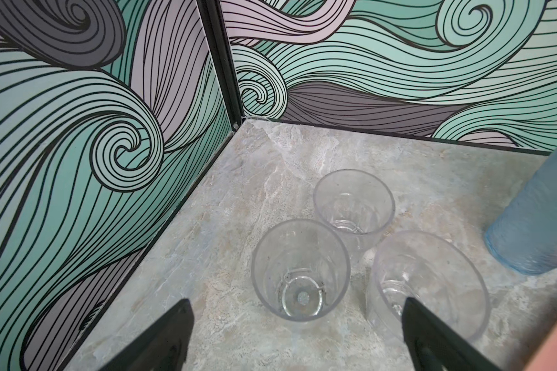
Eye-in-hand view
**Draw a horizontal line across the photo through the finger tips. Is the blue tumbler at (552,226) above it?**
yes

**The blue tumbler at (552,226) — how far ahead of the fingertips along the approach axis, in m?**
0.107 meters

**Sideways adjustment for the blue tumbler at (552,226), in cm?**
24.7 centimeters to the right

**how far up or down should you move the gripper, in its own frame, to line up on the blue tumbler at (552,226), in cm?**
4.4 centimeters down

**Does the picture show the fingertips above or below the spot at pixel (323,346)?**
above

